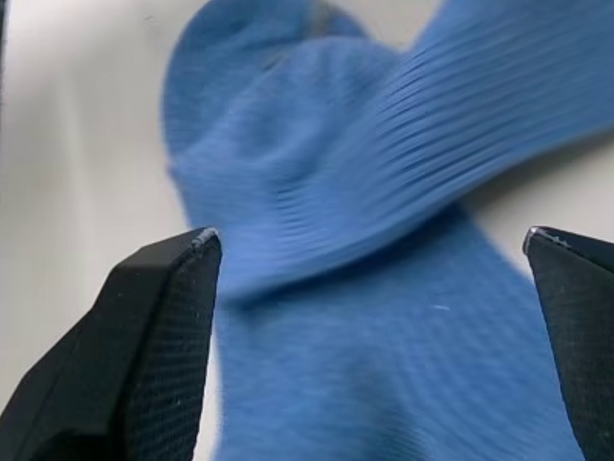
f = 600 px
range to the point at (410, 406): 127 mm.
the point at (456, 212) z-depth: 151 mm.
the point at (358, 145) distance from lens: 159 mm.
